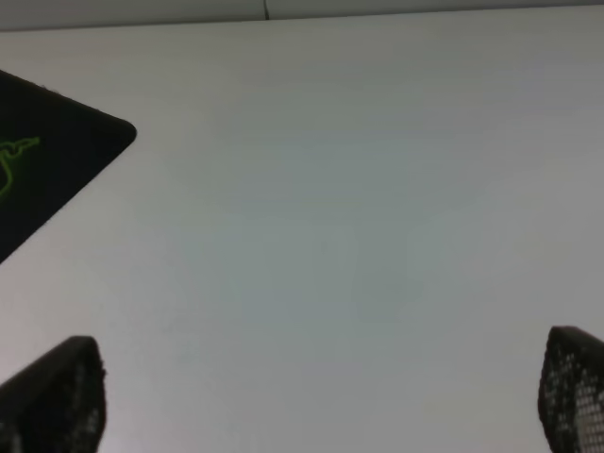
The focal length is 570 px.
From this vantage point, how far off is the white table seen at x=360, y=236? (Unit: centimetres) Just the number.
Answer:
46.5
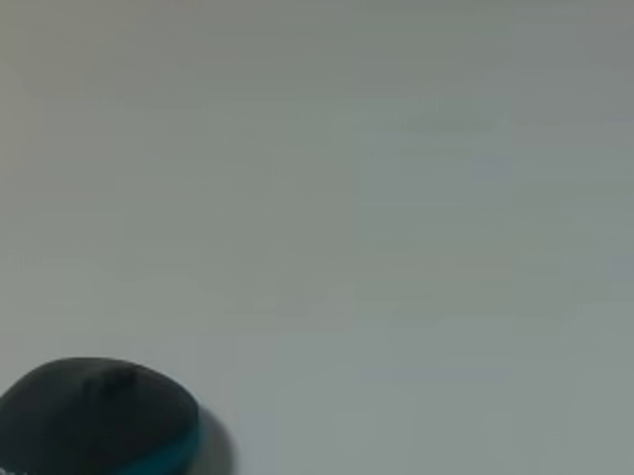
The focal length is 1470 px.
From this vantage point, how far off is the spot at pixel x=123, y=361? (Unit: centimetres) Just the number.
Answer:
45.4
